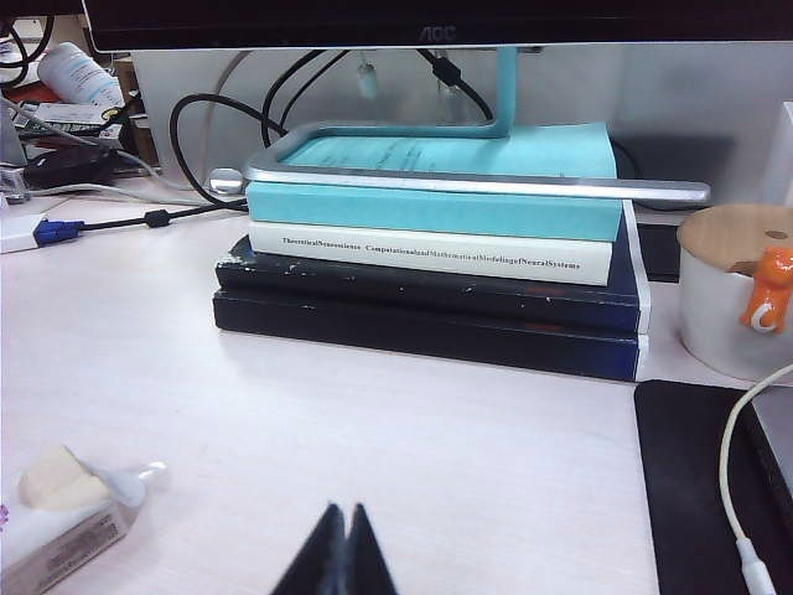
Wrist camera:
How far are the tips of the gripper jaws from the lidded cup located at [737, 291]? I estimate 288 mm.
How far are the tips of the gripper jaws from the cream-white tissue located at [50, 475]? I estimate 230 mm.
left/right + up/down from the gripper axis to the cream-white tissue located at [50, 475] Move the gripper 156 mm to the left and 125 mm down.
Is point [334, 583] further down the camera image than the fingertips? Yes.
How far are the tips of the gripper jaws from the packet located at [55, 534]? I estimate 207 mm.
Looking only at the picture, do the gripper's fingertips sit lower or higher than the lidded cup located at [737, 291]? The gripper's fingertips are lower in the picture.
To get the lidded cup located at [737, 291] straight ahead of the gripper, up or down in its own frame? In the tool frame, the vertical direction toward the lidded cup located at [737, 291] is down.
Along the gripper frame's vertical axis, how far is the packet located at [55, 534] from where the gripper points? The up/down move of the end effector in its own frame that lines it up with the packet located at [55, 534] is 128 mm down.
